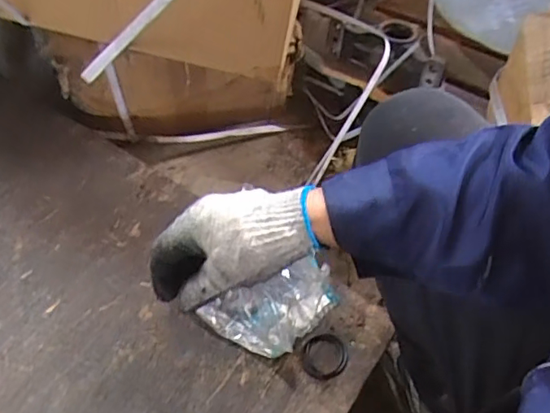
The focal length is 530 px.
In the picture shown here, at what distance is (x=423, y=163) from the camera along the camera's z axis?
0.374 metres

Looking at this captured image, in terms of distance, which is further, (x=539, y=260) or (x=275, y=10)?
(x=275, y=10)

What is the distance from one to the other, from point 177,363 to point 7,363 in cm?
20.8

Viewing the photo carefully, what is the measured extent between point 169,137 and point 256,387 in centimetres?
54.3

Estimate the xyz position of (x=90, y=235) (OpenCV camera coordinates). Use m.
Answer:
(-0.272, 0.043, 0.784)

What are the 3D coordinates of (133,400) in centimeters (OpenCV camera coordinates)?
(-16.9, 23.1, 63.3)

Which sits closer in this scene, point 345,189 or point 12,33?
point 345,189

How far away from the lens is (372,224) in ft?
1.212

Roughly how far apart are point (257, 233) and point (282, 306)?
0.354 meters

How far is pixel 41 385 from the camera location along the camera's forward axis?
63.8 centimetres

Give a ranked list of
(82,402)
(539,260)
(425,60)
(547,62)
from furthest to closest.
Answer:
(425,60) > (547,62) > (82,402) > (539,260)

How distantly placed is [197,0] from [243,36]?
3.80 inches

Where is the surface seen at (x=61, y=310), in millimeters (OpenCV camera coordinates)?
(-281, 137, 699)

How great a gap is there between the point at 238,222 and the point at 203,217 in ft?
0.098

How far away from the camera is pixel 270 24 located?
2.766ft

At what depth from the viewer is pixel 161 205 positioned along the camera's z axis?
2.691 feet

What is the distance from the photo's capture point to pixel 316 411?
63.3cm

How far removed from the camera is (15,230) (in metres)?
0.779

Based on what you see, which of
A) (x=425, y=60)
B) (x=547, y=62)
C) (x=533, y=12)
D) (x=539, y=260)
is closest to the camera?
(x=539, y=260)

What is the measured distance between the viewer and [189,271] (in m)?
0.407

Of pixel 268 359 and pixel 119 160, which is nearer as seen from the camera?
pixel 268 359

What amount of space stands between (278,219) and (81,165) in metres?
0.583

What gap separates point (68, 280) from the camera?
732 millimetres
